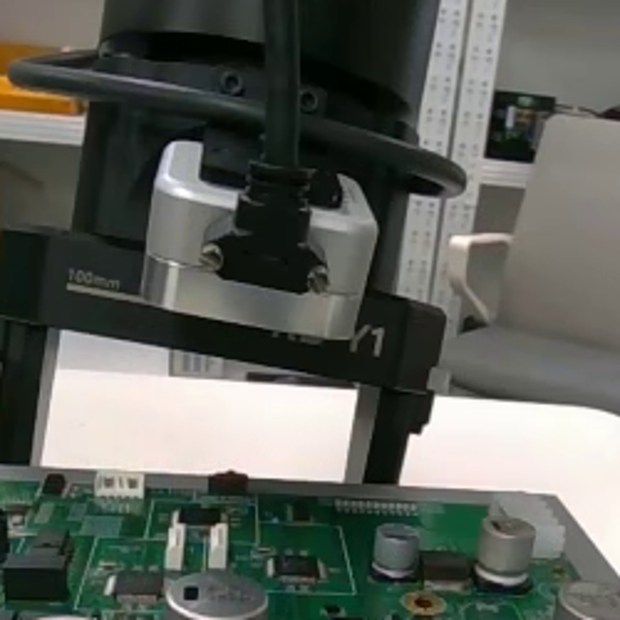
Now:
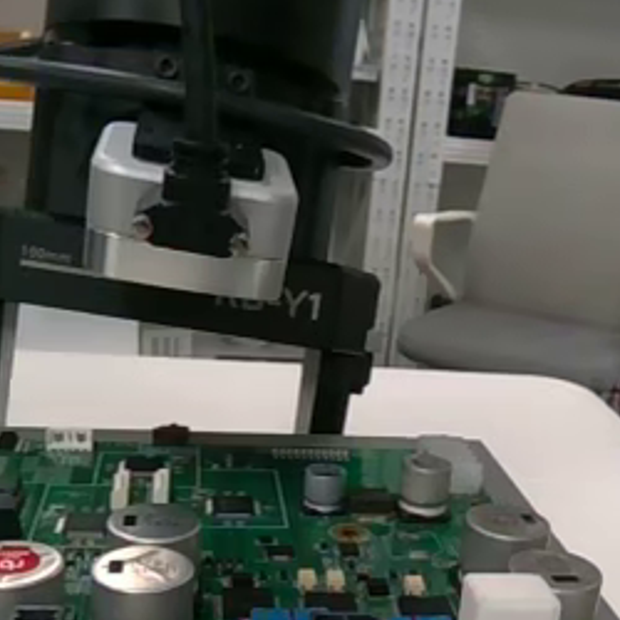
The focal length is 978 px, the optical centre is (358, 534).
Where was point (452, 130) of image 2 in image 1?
[490, 152]
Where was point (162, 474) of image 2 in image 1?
[219, 530]
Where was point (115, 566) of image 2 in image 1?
out of view
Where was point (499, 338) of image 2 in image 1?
[534, 362]
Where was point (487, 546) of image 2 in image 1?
out of view
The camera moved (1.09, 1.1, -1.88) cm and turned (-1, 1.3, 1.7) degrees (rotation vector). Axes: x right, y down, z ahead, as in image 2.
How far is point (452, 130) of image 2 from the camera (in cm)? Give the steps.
Match in image 1: (490, 152)
Lens distortion: small
Without the rotation = (490, 152) rotated by (1, -1.3, -1.7) degrees = (457, 130)
Shift in x = 457 - 452 = 5 px, too small to triangulate
Depth ≈ 239.3 cm
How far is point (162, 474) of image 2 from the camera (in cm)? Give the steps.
Match in image 1: (219, 530)
Lens distortion: small
Without the rotation = (219, 530) rotated by (1, -1.3, -1.7) degrees = (196, 517)
Shift in y = 517 - 474 = 43 px
Pixels from centre = 517 - 534 = -17 px
Depth = (focal length · move down - pixels from centre · move ahead) / shift = (978 · 1.1 - (-17) · (-1.88)) / 43 = (1075.8 - 31.96) / 43 = 1043.84 / 43 = 24.3 cm
